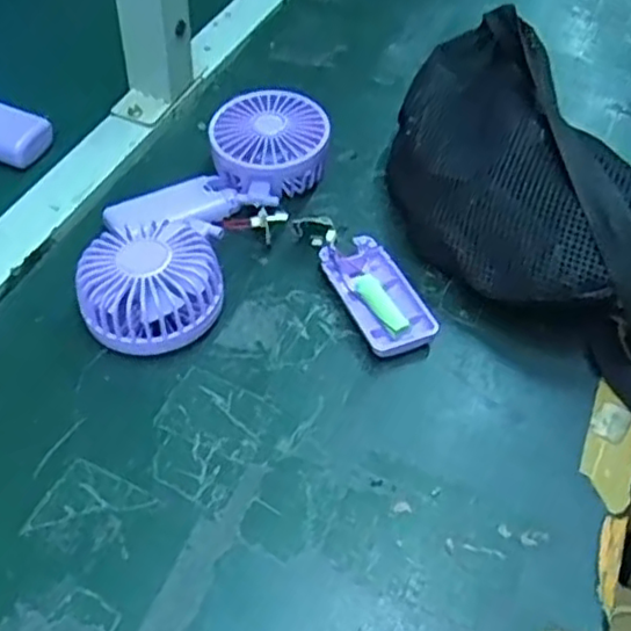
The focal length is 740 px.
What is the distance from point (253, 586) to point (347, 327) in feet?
0.569

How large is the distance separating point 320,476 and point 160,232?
7.25 inches

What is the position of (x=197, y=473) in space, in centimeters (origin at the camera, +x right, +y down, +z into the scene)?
(-6.4, 8.6, 40.3)

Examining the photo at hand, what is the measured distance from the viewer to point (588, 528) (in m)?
0.389

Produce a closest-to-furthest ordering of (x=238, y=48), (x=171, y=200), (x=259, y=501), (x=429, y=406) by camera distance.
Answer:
(x=259, y=501) → (x=429, y=406) → (x=171, y=200) → (x=238, y=48)

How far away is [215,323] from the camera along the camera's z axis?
46.0 centimetres

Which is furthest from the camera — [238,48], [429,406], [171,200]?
[238,48]

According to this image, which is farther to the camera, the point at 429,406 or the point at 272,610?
the point at 429,406

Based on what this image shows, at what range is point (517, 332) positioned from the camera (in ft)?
1.520

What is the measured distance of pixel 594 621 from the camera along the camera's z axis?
35.8 cm

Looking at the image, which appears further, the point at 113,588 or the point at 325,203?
the point at 325,203

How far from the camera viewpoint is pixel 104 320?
0.440 m

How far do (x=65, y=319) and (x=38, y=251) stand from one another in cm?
6.5

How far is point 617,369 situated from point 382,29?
441 mm

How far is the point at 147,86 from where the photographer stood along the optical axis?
2.014ft

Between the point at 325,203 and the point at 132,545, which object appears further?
the point at 325,203

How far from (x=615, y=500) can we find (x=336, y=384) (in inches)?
6.51

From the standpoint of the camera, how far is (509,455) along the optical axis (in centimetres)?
41.9

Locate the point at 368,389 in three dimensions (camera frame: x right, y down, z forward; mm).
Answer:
(32, 44, 443)

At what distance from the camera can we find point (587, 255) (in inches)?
16.95

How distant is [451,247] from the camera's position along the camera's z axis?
0.485 m

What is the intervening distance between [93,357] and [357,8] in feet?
1.660

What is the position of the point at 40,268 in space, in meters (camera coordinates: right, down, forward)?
(-0.189, -0.032, 0.502)
